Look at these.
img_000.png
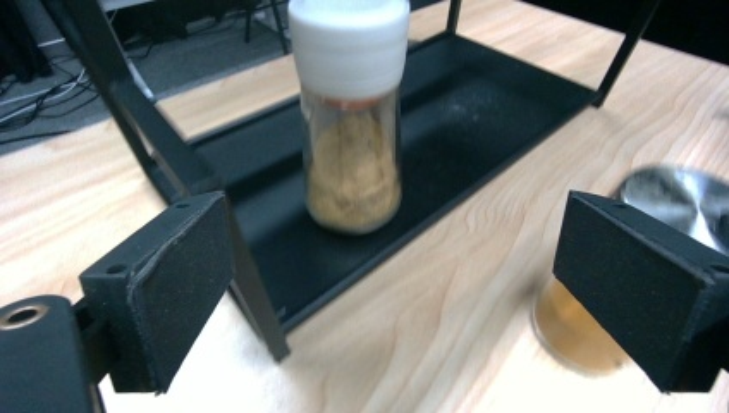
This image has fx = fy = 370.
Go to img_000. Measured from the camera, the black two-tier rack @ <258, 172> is 308 mm away.
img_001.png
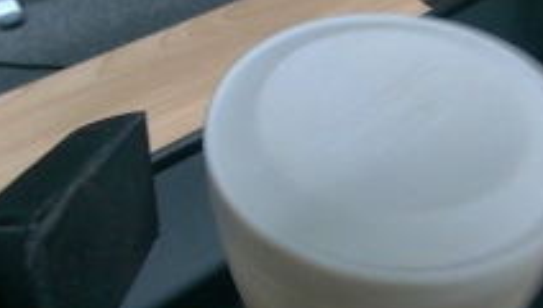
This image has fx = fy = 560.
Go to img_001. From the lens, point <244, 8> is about 395 mm away.
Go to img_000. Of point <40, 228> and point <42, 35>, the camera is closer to point <40, 228>.
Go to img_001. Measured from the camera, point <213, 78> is 341 mm away.
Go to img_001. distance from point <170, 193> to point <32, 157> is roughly 91 mm
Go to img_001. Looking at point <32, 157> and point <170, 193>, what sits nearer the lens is point <170, 193>.
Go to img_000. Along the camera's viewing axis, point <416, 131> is 345 mm out.
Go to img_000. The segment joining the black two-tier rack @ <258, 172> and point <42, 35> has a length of 2643 mm.
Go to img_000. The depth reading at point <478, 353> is 207 mm.
